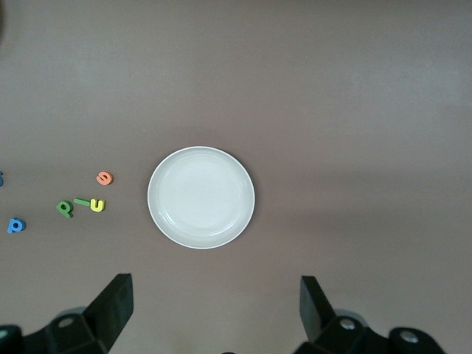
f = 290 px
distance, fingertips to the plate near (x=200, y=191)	392 mm.
